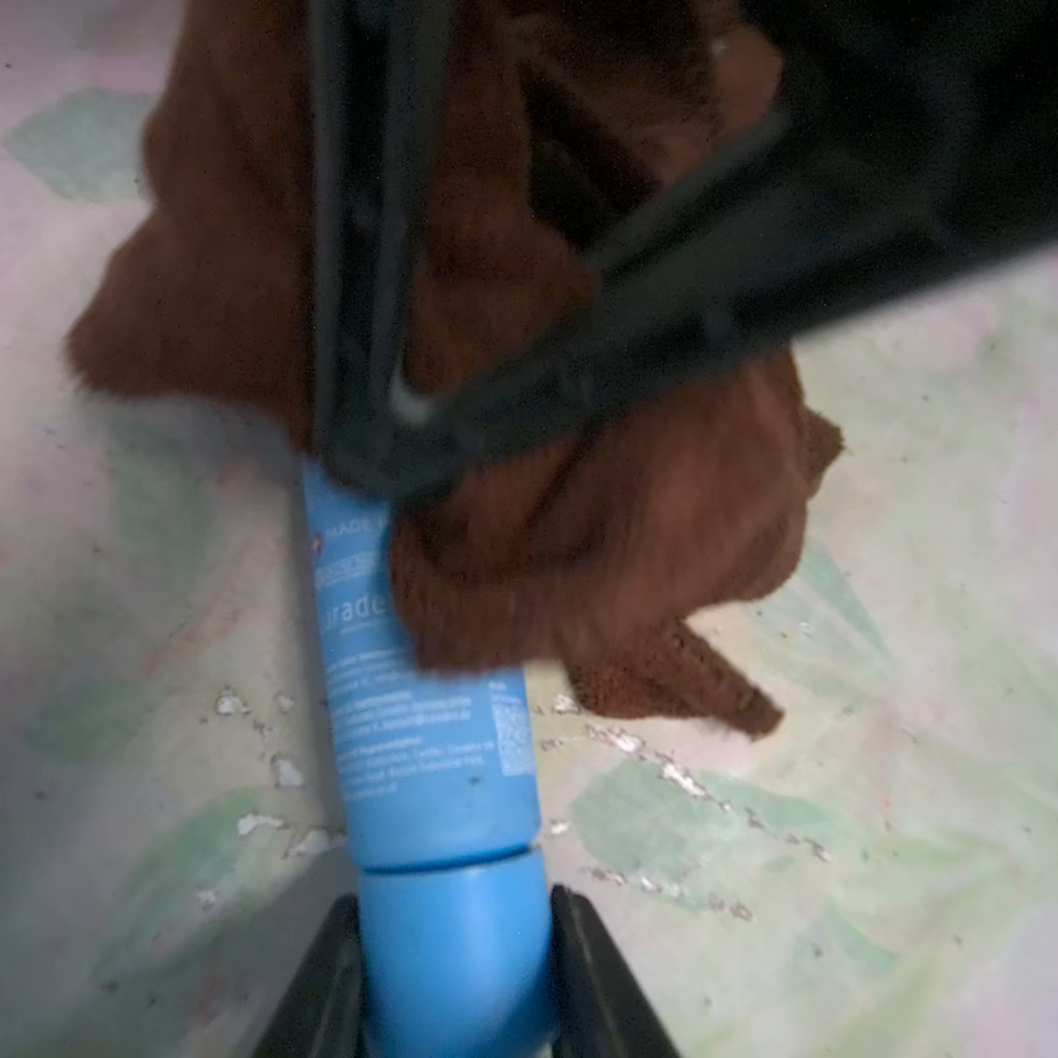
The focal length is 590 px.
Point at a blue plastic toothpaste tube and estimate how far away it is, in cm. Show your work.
Location: (434, 740)
Edges: (337, 770), (533, 747)
Span in the image = sqrt((533 - 337)**2 + (770 - 747)**2) = 197 px
Physical span ~ 2.8 cm
Distance from the camera = focal length * physical span / span in the image = 590 * 2.8 / 197 = 8.4 cm
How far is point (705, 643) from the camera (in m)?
0.109
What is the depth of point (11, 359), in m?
0.117
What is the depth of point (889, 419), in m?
0.130
